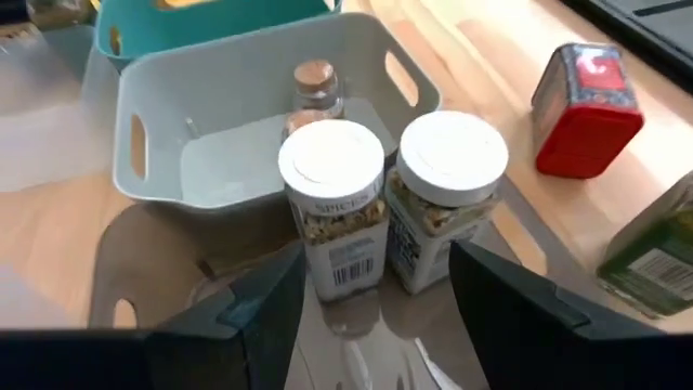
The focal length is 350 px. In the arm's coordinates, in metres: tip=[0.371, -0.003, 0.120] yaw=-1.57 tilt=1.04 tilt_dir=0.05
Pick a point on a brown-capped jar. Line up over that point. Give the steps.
Brown-capped jar: pixel (315, 85)
Where the gripper would land: (380, 357)
Offset right in the picture ≈ -0.038 m
Offset up in the picture ≈ 0.168 m
Picture right, in the arm's axes = (cos(yaw), sin(yaw)) = (cos(-1.57), sin(-1.57)) = (0.001, -1.000)
Picture up, in the arm's axes = (-sin(yaw), cos(yaw)) = (1.000, 0.001)
Move = offset right × picture right + offset up × picture up = -0.038 × (0.001, -1.000) + 0.168 × (1.000, 0.001) = (0.168, 0.038) m
Goal = tip + move = (0.371, -0.003) + (0.168, 0.038) = (0.539, 0.035) m
Length of the move = √(0.168² + 0.038²) = 0.172 m
Lined up before moving (within 0.02 m)? 0.172 ≥ 0.02, so no
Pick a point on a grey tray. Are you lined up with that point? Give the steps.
Grey tray: pixel (164, 163)
Where the gripper would land: (380, 357)
Offset right in the picture ≈ -0.154 m
Offset up in the picture ≈ 0.127 m
Picture right, in the arm's axes = (cos(yaw), sin(yaw)) = (cos(-1.57), sin(-1.57)) = (0.001, -1.000)
Picture up, in the arm's axes = (-sin(yaw), cos(yaw)) = (1.000, 0.001)
Move = offset right × picture right + offset up × picture up = -0.154 × (0.001, -1.000) + 0.127 × (1.000, 0.001) = (0.127, 0.154) m
Goal = tip + move = (0.371, -0.003) + (0.127, 0.154) = (0.498, 0.151) m
Length of the move = √(0.127² + 0.154²) = 0.200 m
Lined up (within 0.02 m)? 0.200 ≥ 0.02, so no
